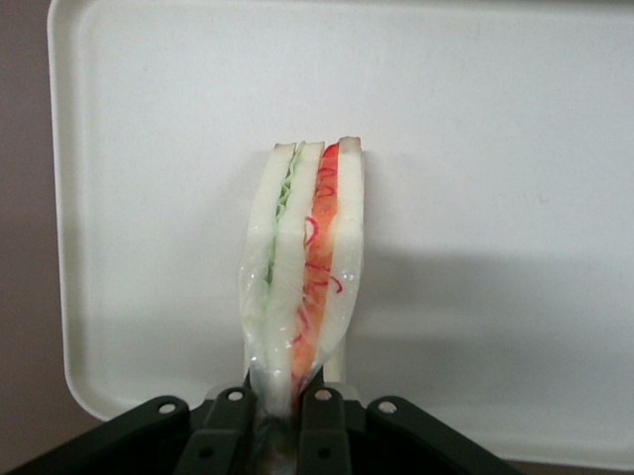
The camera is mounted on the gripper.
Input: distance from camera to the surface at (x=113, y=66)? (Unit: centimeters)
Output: 22.0 centimeters.
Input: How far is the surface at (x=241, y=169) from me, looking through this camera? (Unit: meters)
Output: 0.225 meters.
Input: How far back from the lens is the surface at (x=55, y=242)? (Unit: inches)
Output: 9.4 inches.
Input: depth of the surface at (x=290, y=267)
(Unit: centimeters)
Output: 13.8 centimeters.
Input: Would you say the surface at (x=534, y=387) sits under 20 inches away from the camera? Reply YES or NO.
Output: YES.
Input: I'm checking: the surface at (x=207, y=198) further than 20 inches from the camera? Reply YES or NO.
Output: NO.
